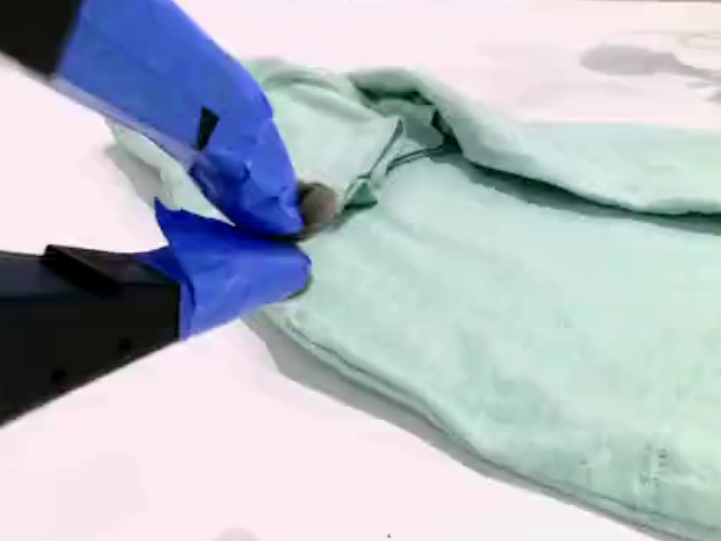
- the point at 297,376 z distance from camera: 13 cm
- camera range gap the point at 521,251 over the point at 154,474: 4 cm
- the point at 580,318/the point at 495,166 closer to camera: The point at 580,318
